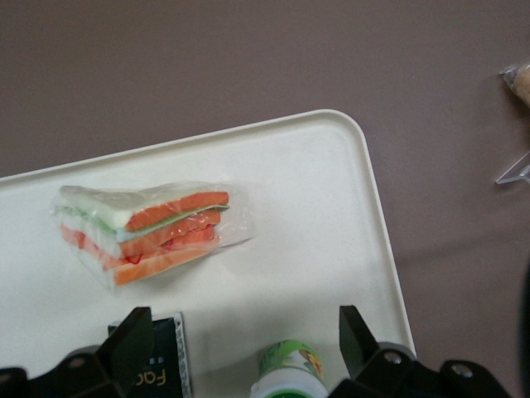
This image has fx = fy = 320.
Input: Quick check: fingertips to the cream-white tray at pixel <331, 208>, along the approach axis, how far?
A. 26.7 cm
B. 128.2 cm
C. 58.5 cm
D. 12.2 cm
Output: D. 12.2 cm
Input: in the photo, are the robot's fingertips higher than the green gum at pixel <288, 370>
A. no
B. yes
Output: B. yes
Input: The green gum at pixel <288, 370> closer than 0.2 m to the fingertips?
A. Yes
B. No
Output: A. Yes
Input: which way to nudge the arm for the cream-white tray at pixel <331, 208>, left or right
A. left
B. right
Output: B. right
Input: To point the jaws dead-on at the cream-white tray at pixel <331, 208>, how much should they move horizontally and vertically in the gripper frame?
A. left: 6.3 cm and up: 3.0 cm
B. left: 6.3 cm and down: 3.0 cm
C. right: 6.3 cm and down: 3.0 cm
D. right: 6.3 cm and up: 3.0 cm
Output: D. right: 6.3 cm and up: 3.0 cm
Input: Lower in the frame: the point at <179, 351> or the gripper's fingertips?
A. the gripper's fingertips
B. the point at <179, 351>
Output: B. the point at <179, 351>
